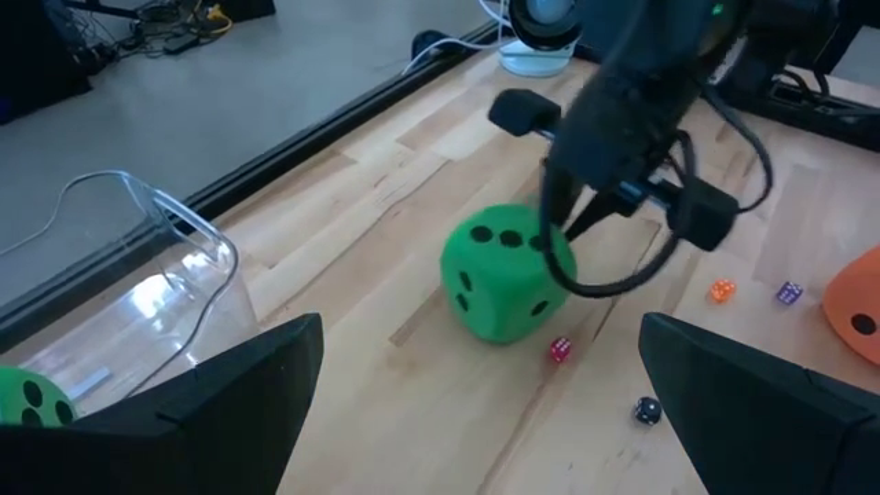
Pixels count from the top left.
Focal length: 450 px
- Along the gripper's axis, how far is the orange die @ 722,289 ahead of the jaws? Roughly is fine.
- 25 centimetres.
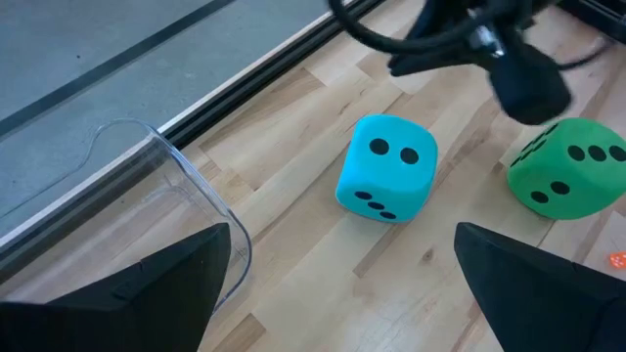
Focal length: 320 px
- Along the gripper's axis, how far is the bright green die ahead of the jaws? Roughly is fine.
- 19 centimetres.
